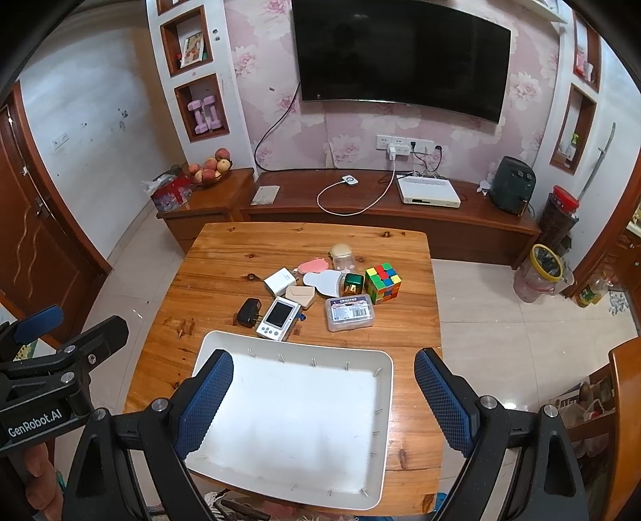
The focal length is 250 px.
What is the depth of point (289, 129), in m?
1.16
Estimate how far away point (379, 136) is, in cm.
113.7
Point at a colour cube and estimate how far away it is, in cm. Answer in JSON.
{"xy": [381, 279], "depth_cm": 45.8}
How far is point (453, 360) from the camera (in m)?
1.00
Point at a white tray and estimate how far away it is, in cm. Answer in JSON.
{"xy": [299, 427], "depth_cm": 35.3}
